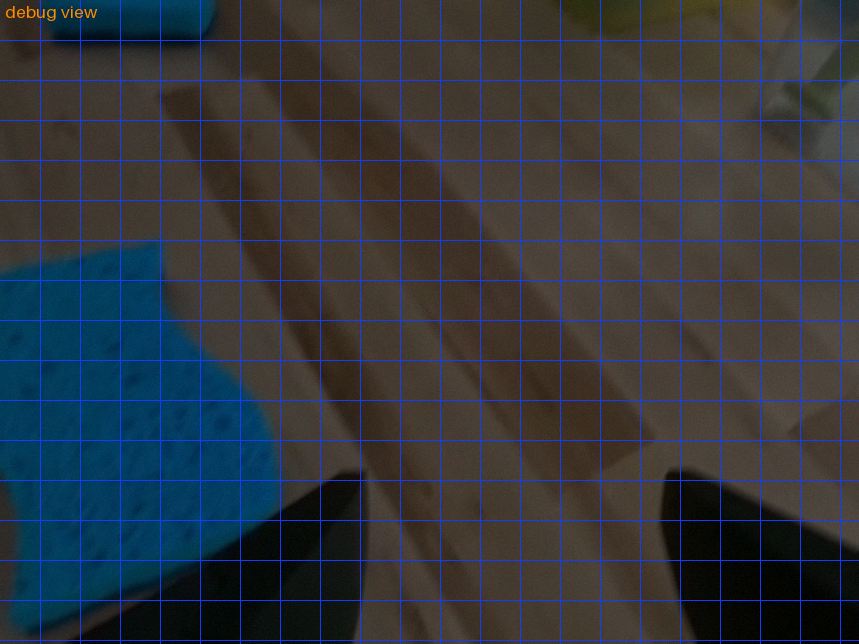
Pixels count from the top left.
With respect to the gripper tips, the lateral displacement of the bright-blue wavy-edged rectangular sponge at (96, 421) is 10.7 cm to the left.
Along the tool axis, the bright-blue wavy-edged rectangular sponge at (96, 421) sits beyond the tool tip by 7.0 cm.
